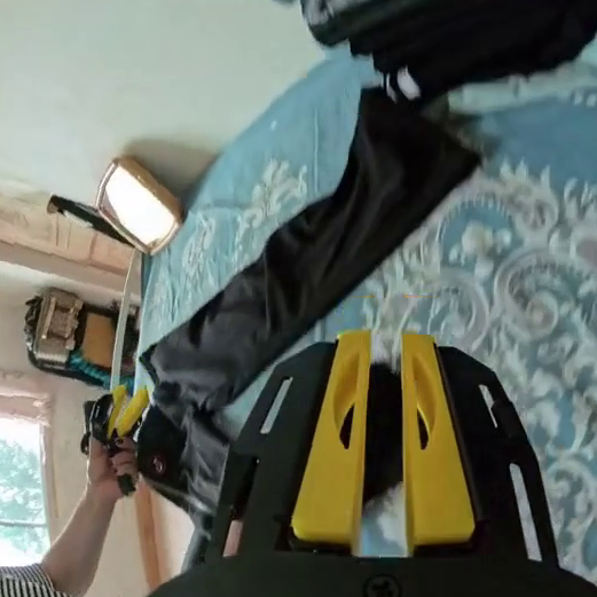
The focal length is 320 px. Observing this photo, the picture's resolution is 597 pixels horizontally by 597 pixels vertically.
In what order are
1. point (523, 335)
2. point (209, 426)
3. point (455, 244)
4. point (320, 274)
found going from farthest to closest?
point (209, 426), point (320, 274), point (455, 244), point (523, 335)

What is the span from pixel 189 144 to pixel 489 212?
1.099m

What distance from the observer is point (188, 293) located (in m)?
0.978

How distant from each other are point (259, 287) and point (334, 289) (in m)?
0.202

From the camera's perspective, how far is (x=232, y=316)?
2.178 ft

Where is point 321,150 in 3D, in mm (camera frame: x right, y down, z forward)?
(33, -286, 599)

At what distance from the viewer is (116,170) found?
1.124 meters

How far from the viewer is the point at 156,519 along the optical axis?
108.35 inches

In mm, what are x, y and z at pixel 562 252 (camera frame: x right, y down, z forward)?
(228, -50, 220)

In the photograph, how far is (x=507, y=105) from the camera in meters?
0.298

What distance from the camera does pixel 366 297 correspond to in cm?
39.7

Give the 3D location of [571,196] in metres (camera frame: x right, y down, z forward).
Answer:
(0.246, -0.108, 0.223)

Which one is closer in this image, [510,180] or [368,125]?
[510,180]

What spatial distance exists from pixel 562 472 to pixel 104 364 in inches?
117.67

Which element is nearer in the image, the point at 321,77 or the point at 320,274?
the point at 320,274

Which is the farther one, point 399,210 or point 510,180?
point 399,210

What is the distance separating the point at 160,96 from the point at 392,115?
0.871m

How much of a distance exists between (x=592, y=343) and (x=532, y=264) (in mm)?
93

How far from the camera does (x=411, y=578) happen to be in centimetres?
3.8

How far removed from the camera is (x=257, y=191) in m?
0.768

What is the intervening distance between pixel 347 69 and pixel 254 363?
2.141ft

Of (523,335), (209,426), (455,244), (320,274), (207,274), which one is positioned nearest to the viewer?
(523,335)

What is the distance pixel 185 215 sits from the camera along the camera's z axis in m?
1.234
